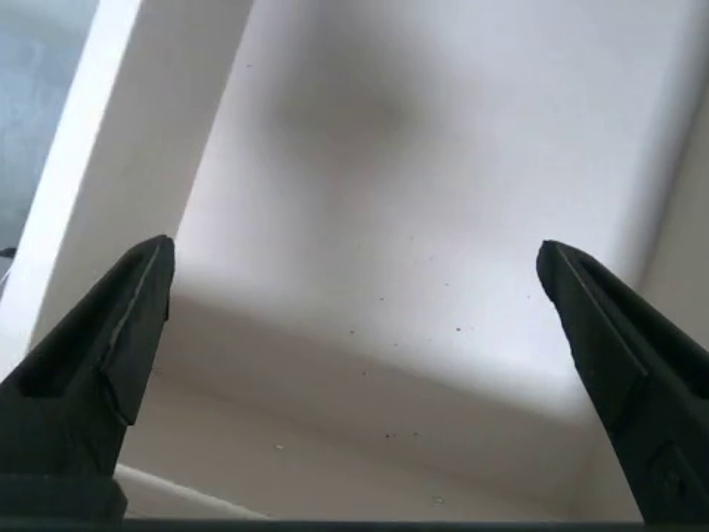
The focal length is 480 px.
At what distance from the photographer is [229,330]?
344mm

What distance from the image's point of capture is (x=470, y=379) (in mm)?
350

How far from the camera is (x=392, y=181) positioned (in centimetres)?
34.6

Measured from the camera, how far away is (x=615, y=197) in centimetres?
34.8

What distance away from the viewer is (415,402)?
349 millimetres

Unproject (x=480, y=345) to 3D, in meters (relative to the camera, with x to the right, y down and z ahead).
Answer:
(0.089, 0.056, 0.350)

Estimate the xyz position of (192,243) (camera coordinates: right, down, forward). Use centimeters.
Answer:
(-11.7, -1.6, 34.1)

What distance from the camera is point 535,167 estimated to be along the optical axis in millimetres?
346

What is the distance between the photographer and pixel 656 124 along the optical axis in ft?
1.135

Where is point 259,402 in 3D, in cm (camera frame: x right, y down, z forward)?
(-6.9, 9.9, 34.5)

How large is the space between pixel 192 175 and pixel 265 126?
2.44 inches

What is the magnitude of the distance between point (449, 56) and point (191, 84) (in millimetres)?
178

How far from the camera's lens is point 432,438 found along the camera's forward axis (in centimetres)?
34.9

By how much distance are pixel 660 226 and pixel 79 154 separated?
1.151 feet

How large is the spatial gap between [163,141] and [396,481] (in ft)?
0.850

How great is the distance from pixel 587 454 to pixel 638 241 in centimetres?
15.1

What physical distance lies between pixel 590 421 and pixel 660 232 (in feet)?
0.452

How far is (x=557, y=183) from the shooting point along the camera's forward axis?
0.347 metres
